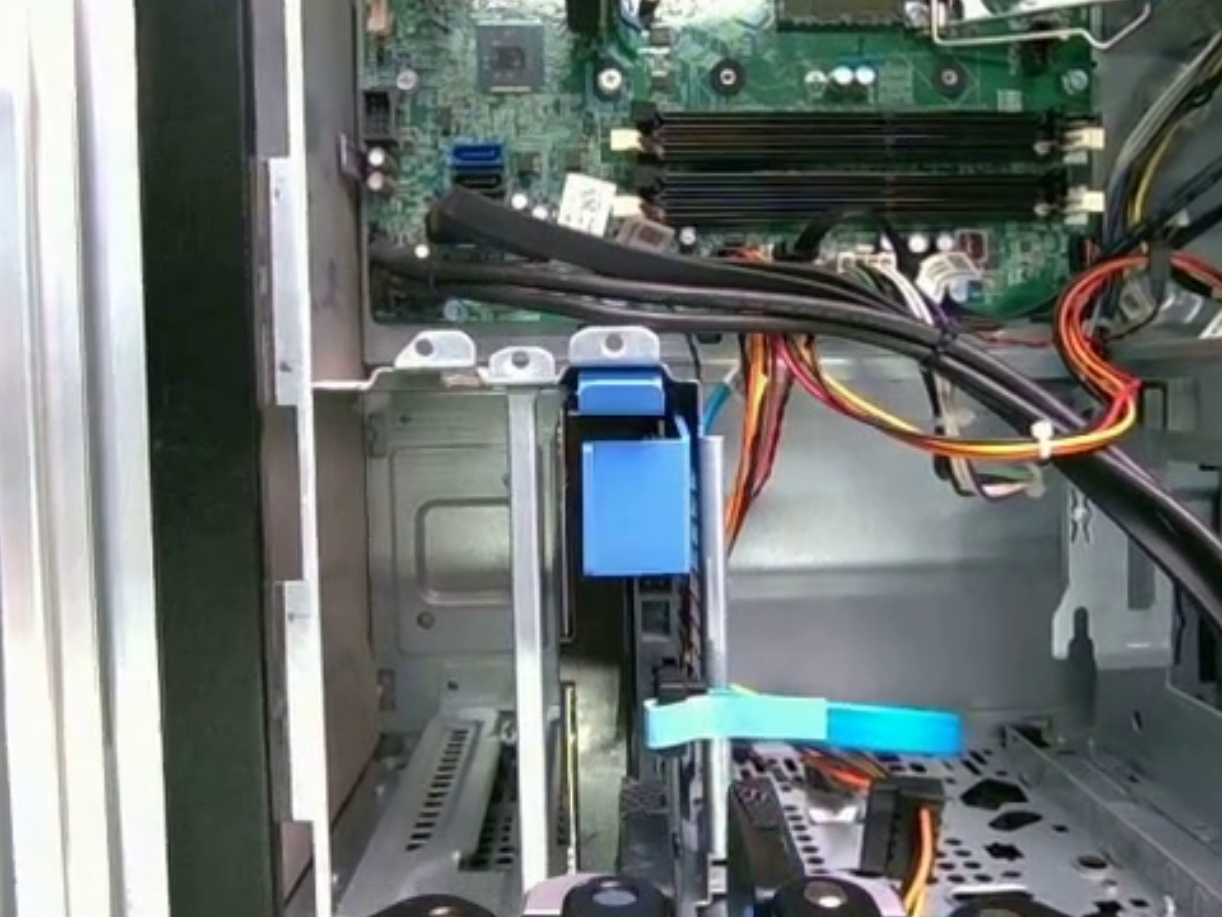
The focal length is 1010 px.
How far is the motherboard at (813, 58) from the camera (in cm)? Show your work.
Actual size ≈ 24.3 cm
Edge pixels: (362, 58), (1090, 58)
Apparent size = 1090 - 362 = 728 px
Distance = focal length * actual size / apparent size = 1010 * 24.3 / 728 = 33.7 cm
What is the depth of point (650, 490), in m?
0.195
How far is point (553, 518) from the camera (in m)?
0.202
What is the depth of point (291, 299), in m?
0.180
